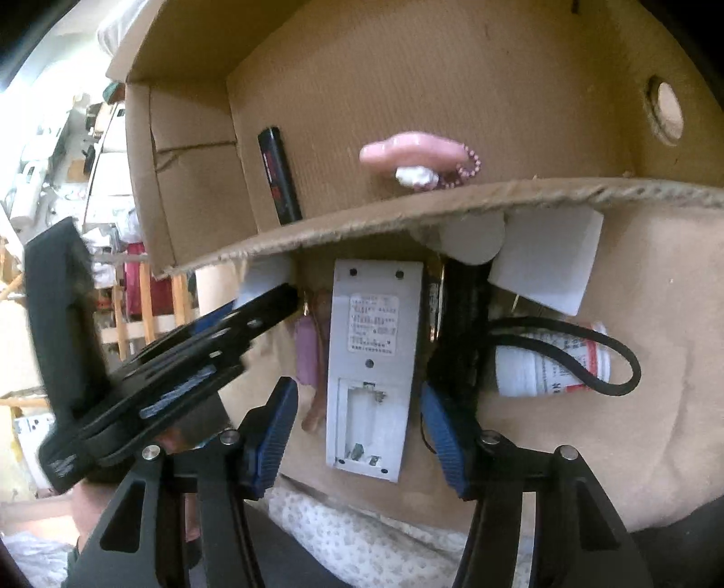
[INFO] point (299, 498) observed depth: 27.1 centimetres
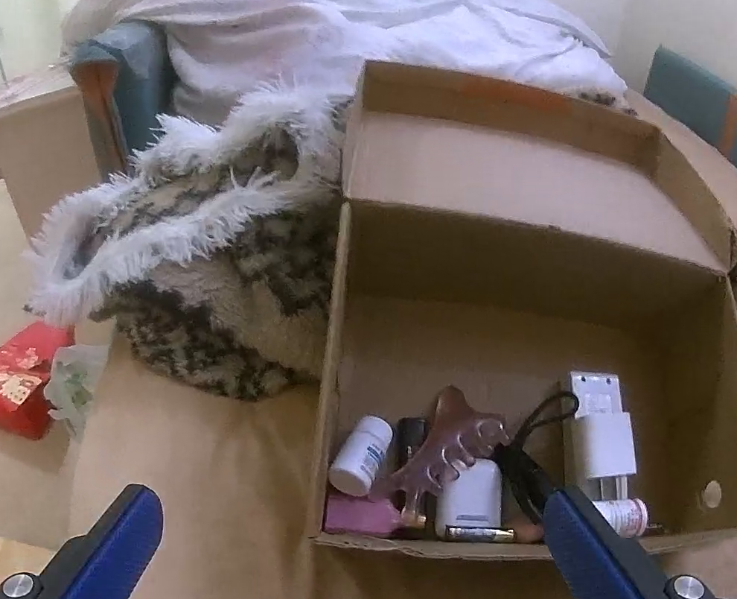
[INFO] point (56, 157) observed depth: 67.1 centimetres
